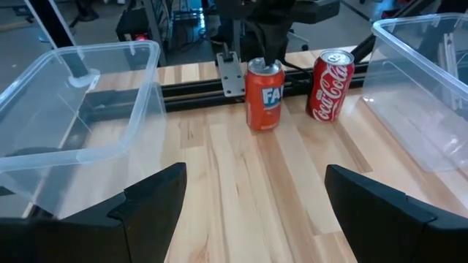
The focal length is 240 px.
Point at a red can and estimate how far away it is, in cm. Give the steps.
Position in the image: (333, 83)
Edges: (323, 121), (337, 50)
Size in pixels = √((337 − 323)² + (121 − 50)²) = 72 px
Actual size ≈ 12.9 cm
Depth = focal length × actual size ÷ size in pixels = 240 × 12.9 ÷ 72 = 43.0 cm
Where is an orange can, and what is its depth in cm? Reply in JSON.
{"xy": [264, 95], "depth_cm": 38.8}
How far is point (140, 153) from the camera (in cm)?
29.3
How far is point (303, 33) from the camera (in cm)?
261.3
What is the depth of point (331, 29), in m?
2.693
